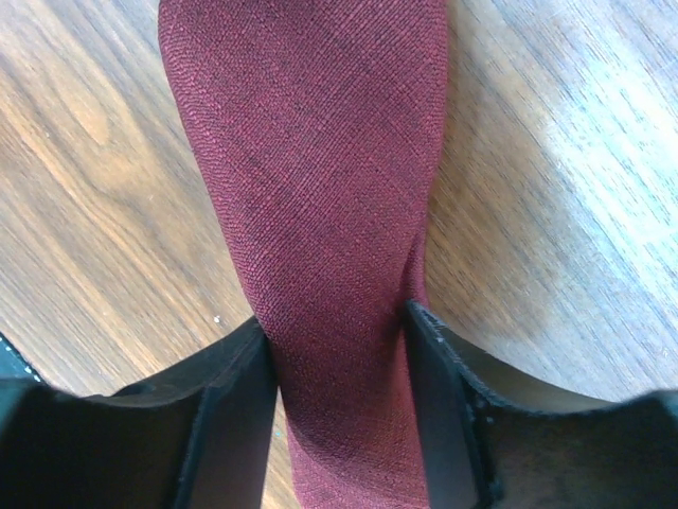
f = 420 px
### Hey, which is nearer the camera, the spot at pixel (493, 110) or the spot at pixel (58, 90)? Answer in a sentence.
The nearer one is the spot at pixel (493, 110).

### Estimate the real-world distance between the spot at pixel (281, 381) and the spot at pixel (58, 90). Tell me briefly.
About 6.0 inches, straight-line.

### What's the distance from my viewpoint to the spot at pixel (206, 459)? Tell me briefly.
Looks like 2.7 inches.

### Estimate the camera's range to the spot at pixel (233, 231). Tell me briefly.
About 4.4 inches.

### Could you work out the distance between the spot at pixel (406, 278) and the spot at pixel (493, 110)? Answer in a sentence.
They're about 2.2 inches apart.

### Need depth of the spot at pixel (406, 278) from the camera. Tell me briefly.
5.2 inches from the camera.

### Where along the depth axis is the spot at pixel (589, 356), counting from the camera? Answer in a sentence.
I'd say 5.4 inches.

